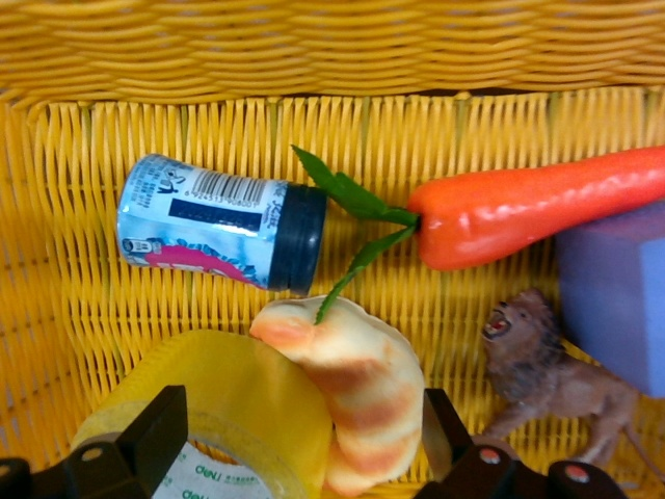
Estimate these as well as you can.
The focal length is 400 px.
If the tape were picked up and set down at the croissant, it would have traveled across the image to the right.
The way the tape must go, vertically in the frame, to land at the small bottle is up.
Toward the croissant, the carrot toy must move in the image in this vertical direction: down.
